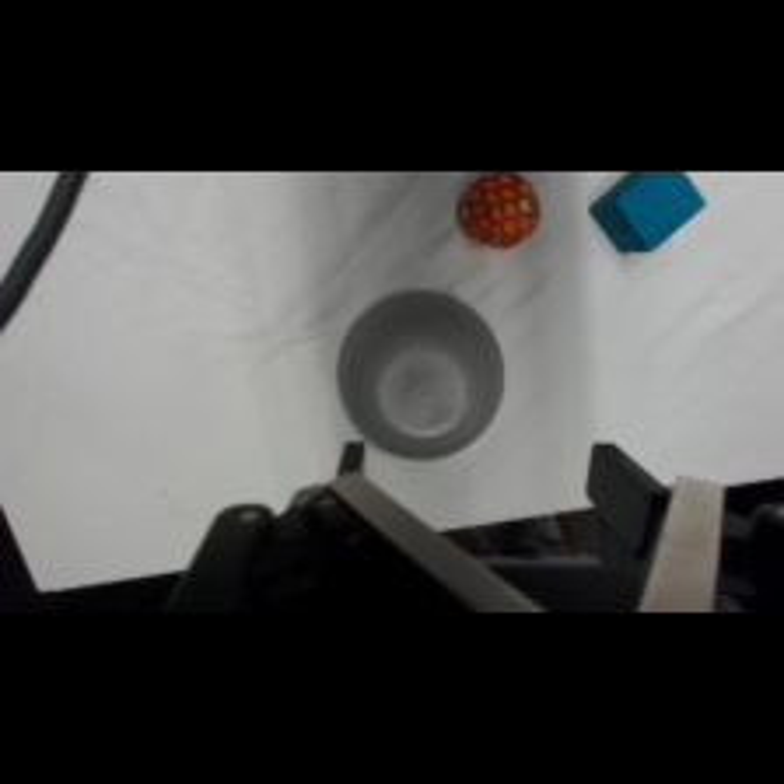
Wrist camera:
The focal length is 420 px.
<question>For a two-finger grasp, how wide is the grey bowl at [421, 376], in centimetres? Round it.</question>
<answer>16 centimetres.</answer>
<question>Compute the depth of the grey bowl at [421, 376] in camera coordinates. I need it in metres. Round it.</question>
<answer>0.41 metres.</answer>
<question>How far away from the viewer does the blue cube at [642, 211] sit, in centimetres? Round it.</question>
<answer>36 centimetres.</answer>
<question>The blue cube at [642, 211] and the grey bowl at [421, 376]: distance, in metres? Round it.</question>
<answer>0.23 metres.</answer>
